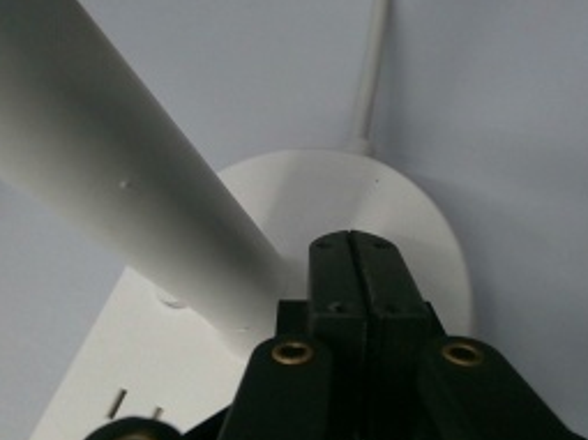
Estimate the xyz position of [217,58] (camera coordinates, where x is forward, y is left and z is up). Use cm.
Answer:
(22.8, 3.4, 7.3)

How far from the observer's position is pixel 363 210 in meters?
0.14

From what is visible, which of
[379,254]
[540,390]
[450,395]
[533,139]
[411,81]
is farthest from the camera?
[411,81]

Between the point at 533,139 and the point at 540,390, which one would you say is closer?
the point at 540,390

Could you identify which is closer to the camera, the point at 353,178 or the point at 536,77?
the point at 353,178

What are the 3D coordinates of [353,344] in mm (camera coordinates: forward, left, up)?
(72, -9, -18)

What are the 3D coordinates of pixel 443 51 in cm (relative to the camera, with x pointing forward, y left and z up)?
(18.6, -5.5, 6.2)

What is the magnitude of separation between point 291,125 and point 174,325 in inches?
3.70

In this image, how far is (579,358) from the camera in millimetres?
125

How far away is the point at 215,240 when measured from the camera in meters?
0.09

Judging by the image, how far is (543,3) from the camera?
0.593 ft

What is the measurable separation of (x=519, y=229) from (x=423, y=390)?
0.312 ft

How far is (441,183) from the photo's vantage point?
6.37 inches

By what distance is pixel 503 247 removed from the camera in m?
0.14

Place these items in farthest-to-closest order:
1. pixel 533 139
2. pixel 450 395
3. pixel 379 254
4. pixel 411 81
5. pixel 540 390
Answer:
pixel 411 81 > pixel 533 139 > pixel 540 390 > pixel 379 254 > pixel 450 395

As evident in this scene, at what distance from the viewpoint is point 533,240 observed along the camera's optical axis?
0.469 ft

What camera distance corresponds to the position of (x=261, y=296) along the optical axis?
87 millimetres

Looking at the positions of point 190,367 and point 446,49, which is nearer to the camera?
point 190,367

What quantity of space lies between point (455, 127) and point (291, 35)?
8.9 centimetres

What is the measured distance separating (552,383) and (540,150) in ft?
0.23

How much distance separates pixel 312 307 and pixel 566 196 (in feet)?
0.35

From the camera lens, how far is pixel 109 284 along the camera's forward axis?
0.19 metres

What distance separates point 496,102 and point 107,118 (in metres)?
0.14
